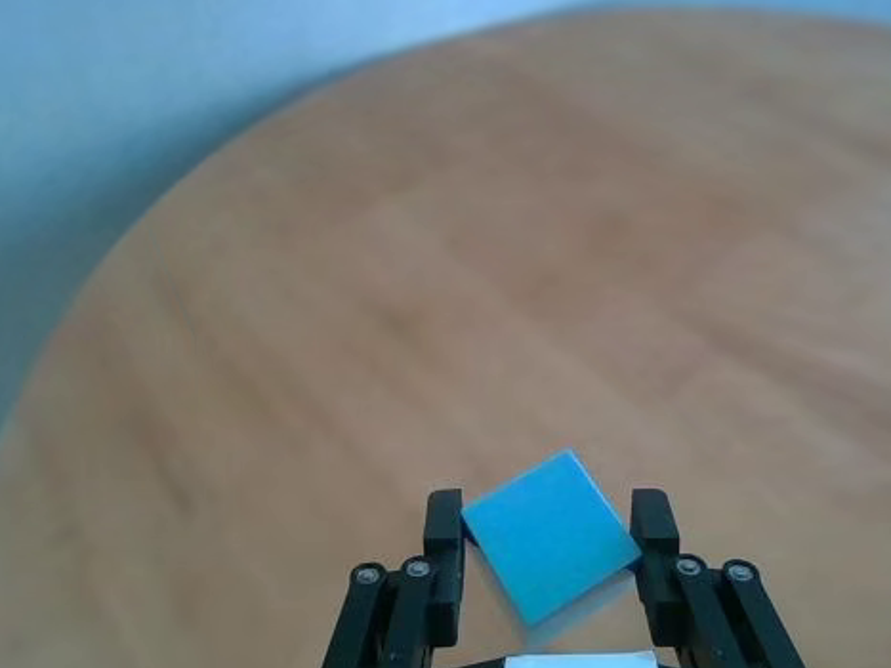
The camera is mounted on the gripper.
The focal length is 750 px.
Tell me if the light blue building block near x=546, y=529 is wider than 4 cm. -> No.
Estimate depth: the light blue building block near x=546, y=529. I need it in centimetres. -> 16.8 cm.
